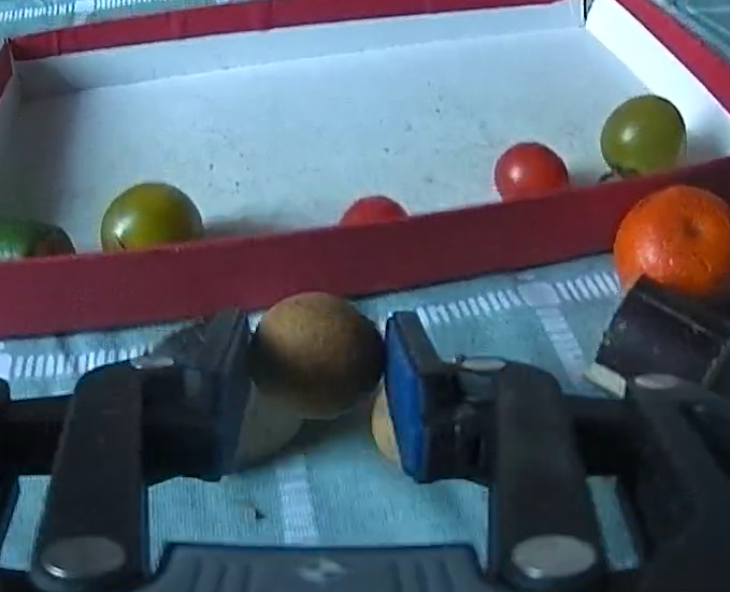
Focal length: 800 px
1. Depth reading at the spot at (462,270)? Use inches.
About 10.4 inches
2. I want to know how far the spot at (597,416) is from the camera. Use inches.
About 3.9 inches
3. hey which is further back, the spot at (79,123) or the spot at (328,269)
The spot at (79,123)
